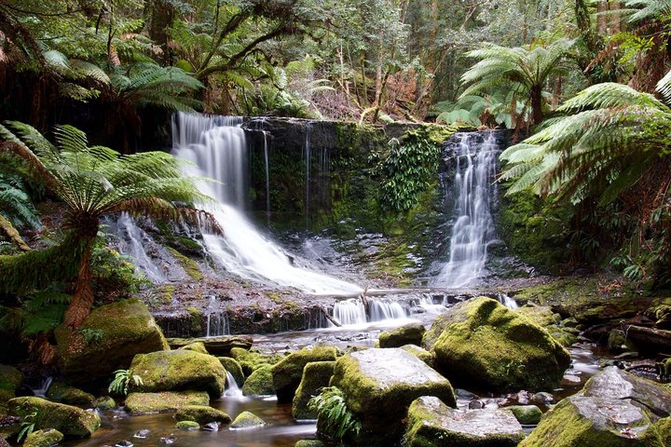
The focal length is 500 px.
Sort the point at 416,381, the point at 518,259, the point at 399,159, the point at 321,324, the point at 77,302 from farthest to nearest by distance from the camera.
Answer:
the point at 399,159, the point at 518,259, the point at 321,324, the point at 77,302, the point at 416,381

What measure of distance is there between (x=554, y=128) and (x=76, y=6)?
281 inches

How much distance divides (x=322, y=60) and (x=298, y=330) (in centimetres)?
1256

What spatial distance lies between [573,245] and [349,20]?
6.98m

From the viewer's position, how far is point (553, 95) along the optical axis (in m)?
16.0

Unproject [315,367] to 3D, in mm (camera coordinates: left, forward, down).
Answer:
(161, 4035, 1156)

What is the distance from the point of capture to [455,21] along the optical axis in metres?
20.6

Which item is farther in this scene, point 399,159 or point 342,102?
point 342,102

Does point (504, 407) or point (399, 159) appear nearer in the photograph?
point (504, 407)

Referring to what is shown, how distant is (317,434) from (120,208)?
3.31m

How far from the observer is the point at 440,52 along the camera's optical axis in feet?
68.5

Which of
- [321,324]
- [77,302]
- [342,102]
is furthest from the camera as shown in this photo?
[342,102]

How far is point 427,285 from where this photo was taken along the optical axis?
11.4m

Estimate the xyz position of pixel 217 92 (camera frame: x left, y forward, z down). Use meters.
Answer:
(3.29, 14.03, -3.66)

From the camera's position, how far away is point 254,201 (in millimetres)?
12961

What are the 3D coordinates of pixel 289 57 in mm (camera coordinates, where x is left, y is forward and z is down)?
(1280, 13945, -4616)

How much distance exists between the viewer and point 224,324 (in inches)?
270

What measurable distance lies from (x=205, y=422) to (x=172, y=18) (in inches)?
452

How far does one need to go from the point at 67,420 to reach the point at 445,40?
17.4 m

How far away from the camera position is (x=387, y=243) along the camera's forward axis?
508 inches

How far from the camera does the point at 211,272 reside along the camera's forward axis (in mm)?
8969

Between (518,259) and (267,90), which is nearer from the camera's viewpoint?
(518,259)

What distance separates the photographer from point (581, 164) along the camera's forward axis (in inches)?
257
